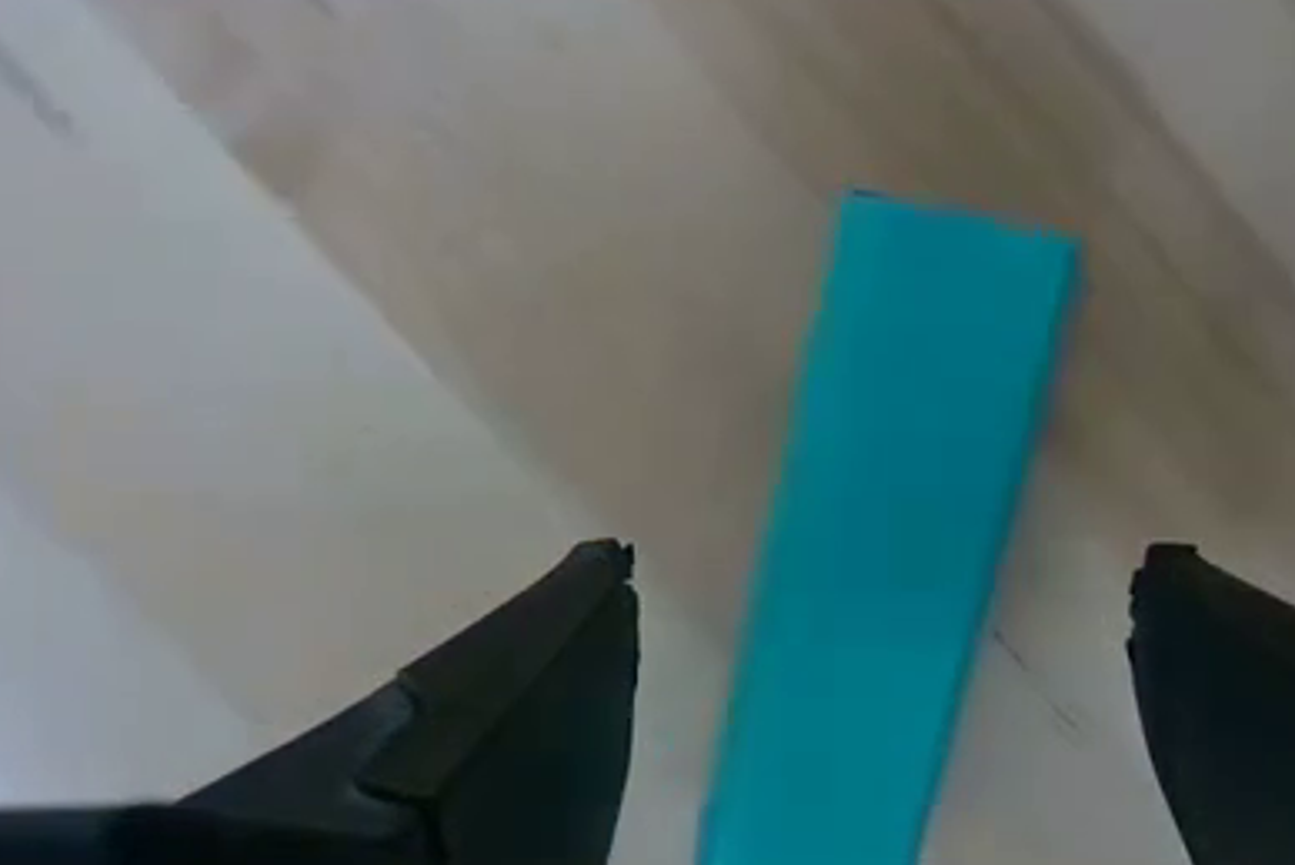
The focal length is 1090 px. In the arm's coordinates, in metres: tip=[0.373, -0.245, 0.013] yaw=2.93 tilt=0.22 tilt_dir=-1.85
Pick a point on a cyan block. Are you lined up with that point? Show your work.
Cyan block: pixel (902, 542)
Going straight down, the gripper lands at: (889, 587)
Error right in the picture ≈ 0.002 m
Error up in the picture ≈ 0.005 m
Picture right, in the arm's axes = (cos(yaw), sin(yaw)) = (cos(2.93), sin(2.93)) = (-0.978, 0.210)
Picture up, in the arm's axes = (-sin(yaw), cos(yaw)) = (-0.210, -0.978)
Move = error right × picture right + error up × picture up = 0.002 × (-0.978, 0.210) + 0.005 × (-0.210, -0.978) = (-0.003, -0.004) m
Target = tip + move = (0.373, -0.245) + (-0.003, -0.004) = (0.370, -0.249) m
Distance to move = √((-0.003)² + (-0.004)²) = 0.005 m
Lined up (within 0.02 m)? 0.005 < 0.02, so yes
